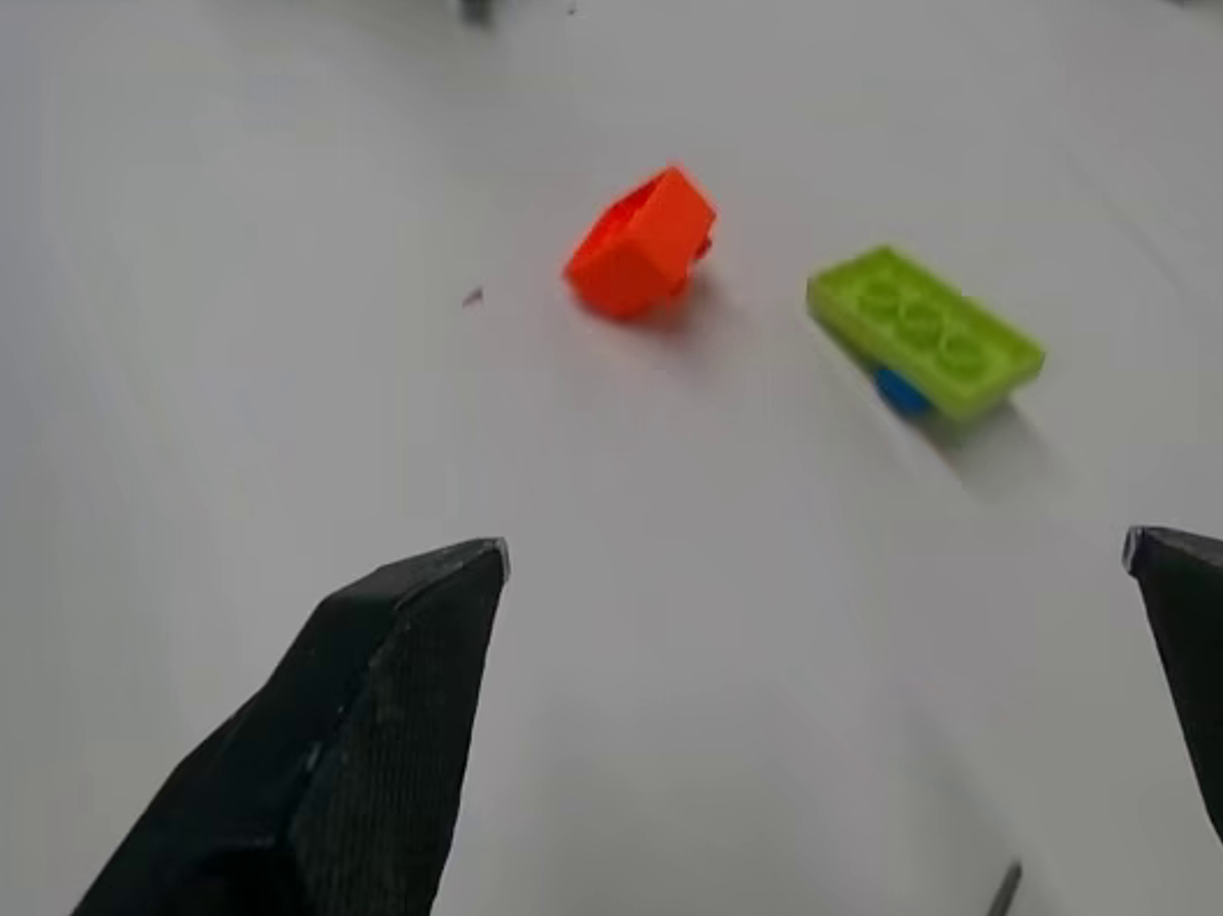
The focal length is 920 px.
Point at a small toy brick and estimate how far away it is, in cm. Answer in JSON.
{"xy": [639, 250], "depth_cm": 23.4}
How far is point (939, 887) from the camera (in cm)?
19.5
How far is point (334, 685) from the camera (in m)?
0.067
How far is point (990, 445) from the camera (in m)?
0.261
